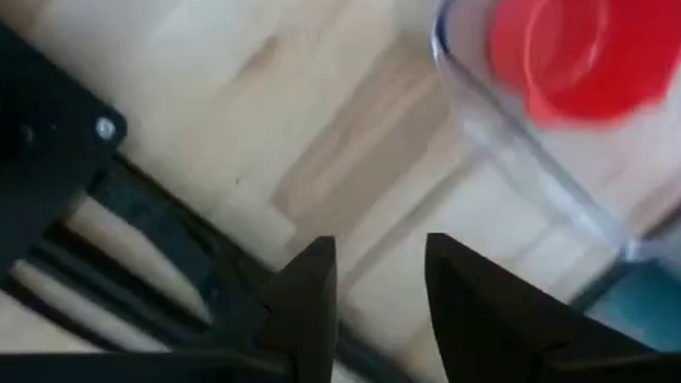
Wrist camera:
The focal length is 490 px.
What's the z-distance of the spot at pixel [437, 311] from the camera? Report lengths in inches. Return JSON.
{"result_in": 3.8}
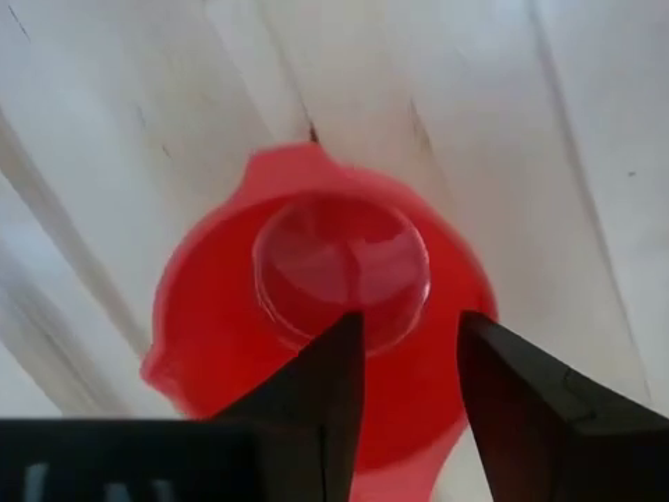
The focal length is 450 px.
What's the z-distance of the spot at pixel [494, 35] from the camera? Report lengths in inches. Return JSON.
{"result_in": 5.2}
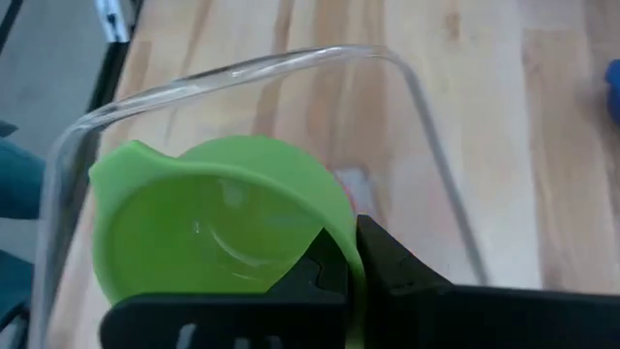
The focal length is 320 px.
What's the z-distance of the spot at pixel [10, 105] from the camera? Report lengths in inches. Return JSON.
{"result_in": 48.8}
